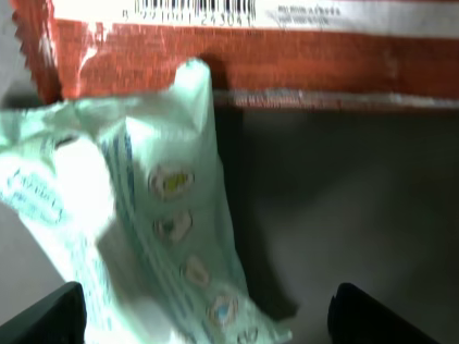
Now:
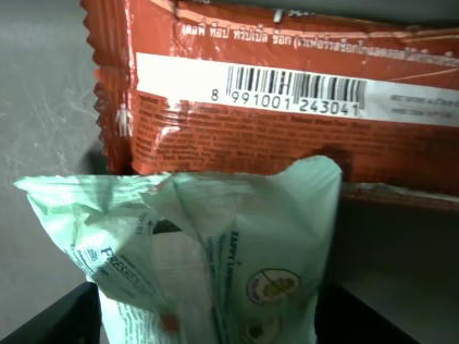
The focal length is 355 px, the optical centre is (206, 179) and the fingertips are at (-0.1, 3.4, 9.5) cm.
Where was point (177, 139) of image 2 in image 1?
[97, 62]
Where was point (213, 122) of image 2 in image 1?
[127, 42]
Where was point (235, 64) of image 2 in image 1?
out of view
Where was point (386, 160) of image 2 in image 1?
[280, 66]
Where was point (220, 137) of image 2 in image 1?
[135, 56]
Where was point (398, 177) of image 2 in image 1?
[292, 81]
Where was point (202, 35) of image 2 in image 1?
out of view
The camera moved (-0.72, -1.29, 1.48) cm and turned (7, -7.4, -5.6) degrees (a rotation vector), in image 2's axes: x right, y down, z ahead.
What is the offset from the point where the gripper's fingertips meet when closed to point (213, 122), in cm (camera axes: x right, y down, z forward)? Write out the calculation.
Same point in image 1: (127, 42)
Lens distortion: small
Without the rotation = (127, 42) rotated by (-7, 7.4, 5.6) degrees = (187, 87)
Disparity in y = 87 - 122 = -35 px
Pixels from centre = 87 - 179 = -92 px
Depth = (focal length * move down - pixels from centre * move ahead) / disparity = (355 * (-1.29) - (-92) * 1.48) / (-35) = (-457.95 - (-136.16)) / (-35) = -321.79 / (-35) = 9.2 cm
Right of the camera = (x - centre x) * depth / focal length = (213 - 206) * 9.2 / 355 = 0.2 cm
Down from the camera = (y - centre y) * depth / focal length = (122 - 179) * 9.2 / 355 = -1.5 cm
From the fingertips = (right, down, depth) - fingertips = (0.2, -1.5, 9.2) - (-0.1, 3.4, 9.5) = (0.3, -4.9, -0.3) cm
Would closing now pinch that exact spot? no
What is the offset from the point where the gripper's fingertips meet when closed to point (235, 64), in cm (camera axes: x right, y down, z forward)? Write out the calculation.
Same point in image 1: out of view, so can't triangulate
Estimated depth ~ 7.9 cm
Right of the camera = (x - centre x) * depth / focal length = (235 - 206) * 7.9 / 355 = 0.6 cm
Down from the camera = (y - centre y) * depth / focal length = (64 - 179) * 7.9 / 355 = -2.6 cm
From the fingertips = (right, down, depth) - fingertips = (0.6, -2.6, 7.9) - (-0.1, 3.4, 9.5) = (0.7, -6.0, -1.6) cm
Would closing now pinch that exact spot? no
